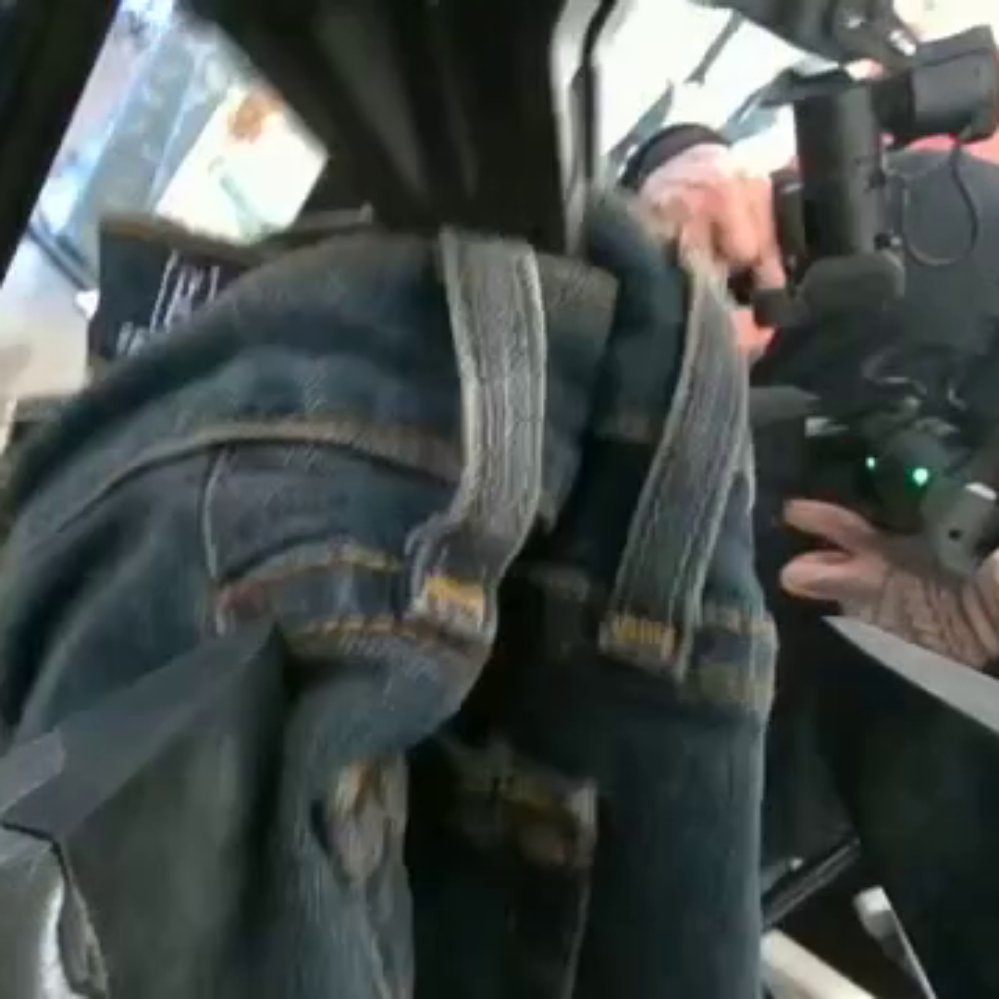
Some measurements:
Input: How far forward until the jaws are level with the denim seen at 409,462? Round it.
Output: 1 cm
Input: Along the hand's up/down axis, how far is the denim seen at 409,462 from the gripper's pointing line?
(A) up: 2 cm
(B) down: 2 cm
Output: A
Input: is the belt-looped waistband seen at 464,545 more right than the gripper fingers
(A) No
(B) Yes
Output: A
Input: Which way must you shift to be aligned with the denim seen at 409,462: left or right?
(A) right
(B) left
Output: B
